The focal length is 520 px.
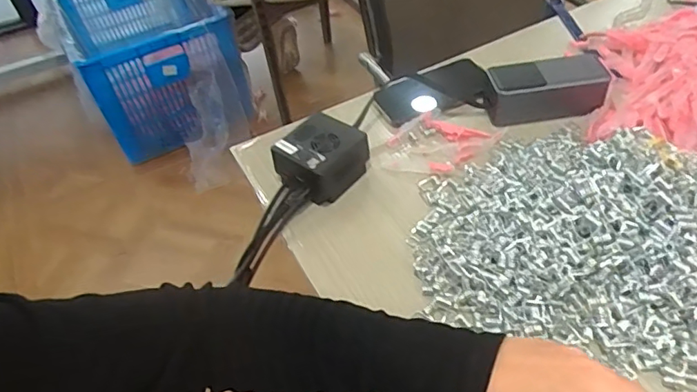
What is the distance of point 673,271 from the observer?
412 mm

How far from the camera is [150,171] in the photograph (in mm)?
1635

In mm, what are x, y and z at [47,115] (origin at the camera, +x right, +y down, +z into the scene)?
(-969, -259, 1705)

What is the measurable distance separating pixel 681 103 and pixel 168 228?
142.9cm

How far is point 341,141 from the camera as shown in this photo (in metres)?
0.536

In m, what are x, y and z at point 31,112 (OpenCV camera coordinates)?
(-1.045, -0.274, 1.745)

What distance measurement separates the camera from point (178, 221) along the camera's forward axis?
1618 millimetres

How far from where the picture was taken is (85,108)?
162.4cm

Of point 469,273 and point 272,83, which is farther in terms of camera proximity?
point 272,83

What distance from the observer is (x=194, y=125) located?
168.7 cm

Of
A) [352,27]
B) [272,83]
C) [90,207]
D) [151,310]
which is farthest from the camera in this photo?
[352,27]

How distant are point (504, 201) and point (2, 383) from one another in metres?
0.409

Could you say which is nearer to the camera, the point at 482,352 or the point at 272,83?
the point at 482,352

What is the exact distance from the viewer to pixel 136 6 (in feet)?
5.932

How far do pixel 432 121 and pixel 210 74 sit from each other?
1.109 m

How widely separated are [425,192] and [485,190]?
0.198 feet

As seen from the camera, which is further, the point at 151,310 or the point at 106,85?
the point at 106,85

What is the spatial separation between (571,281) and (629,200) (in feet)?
0.298

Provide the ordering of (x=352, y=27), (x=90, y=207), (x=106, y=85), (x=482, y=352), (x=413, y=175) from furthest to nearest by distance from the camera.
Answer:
(x=352, y=27)
(x=90, y=207)
(x=106, y=85)
(x=413, y=175)
(x=482, y=352)

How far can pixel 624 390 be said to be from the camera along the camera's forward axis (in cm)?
30.6

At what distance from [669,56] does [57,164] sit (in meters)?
1.655

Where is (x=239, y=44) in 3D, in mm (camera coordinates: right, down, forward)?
(-349, -488, 1687)

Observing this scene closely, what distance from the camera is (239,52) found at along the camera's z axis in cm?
171.0
